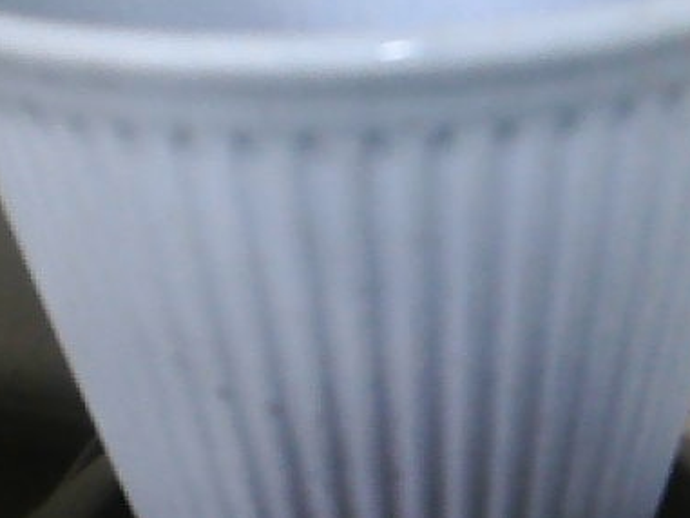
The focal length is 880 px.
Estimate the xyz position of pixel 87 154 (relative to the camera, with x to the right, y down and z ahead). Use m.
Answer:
(-0.016, -0.006, 0.055)

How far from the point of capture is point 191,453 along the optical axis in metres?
0.071

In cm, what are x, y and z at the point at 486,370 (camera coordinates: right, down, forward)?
(1.0, 0.8, 6.2)

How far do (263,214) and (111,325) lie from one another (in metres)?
0.018

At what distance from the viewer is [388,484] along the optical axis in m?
0.068

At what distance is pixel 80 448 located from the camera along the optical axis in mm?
180

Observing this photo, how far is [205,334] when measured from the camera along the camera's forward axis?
6.2cm

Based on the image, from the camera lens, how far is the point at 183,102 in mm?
50

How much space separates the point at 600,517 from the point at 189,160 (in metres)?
0.049

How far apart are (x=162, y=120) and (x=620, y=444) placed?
0.045m

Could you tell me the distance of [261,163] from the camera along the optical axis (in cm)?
5.2

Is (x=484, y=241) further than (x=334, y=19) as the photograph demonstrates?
No

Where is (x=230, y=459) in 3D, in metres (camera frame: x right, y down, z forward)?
(-0.009, 0.015, 0.069)

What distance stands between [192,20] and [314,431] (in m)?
0.052

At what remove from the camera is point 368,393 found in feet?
0.205

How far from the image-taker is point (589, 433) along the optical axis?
69 millimetres

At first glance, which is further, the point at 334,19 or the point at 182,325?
the point at 334,19

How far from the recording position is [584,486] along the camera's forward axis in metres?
0.073
